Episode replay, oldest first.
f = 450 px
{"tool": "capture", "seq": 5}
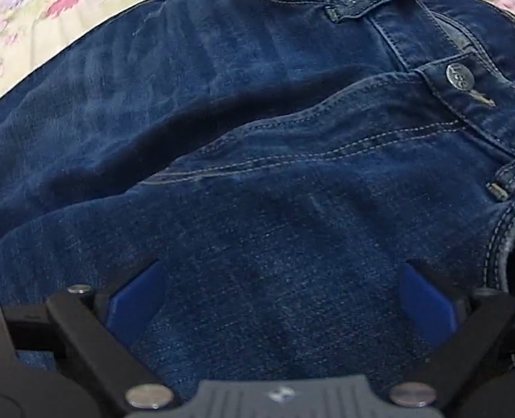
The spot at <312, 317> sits 16cm from the camera.
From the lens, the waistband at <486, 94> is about 20cm away.
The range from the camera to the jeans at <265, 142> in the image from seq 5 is 20cm.
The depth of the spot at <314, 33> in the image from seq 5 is 25cm.
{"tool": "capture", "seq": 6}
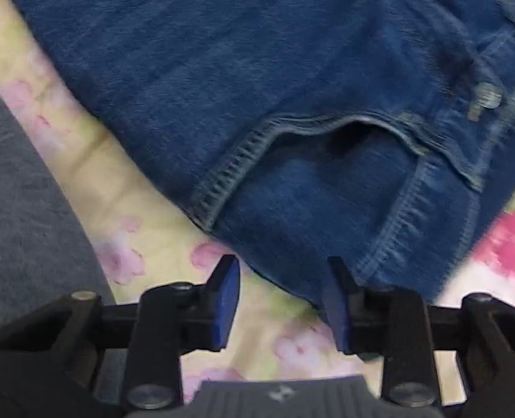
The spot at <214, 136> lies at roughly 23cm from the camera.
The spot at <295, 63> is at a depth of 25cm.
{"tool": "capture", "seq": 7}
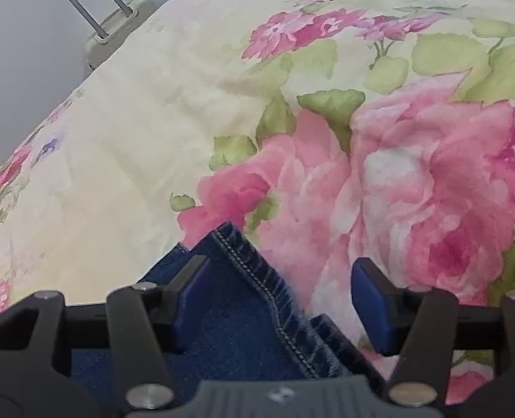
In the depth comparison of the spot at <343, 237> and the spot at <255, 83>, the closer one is the spot at <343, 237>.
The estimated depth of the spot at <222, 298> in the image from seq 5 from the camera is 17cm.
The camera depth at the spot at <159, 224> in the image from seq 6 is 24cm.
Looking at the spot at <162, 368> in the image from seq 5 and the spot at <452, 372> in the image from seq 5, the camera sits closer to the spot at <452, 372> in the image from seq 5.
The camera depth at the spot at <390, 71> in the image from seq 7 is 24cm.
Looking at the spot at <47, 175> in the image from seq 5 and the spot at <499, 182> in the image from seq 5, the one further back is the spot at <47, 175> in the image from seq 5.
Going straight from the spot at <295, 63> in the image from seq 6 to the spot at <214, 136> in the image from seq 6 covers 7cm.
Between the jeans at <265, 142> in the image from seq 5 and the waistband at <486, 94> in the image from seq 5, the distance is 12cm.
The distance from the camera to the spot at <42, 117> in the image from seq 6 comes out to 23cm.
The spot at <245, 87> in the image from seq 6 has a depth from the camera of 24cm.
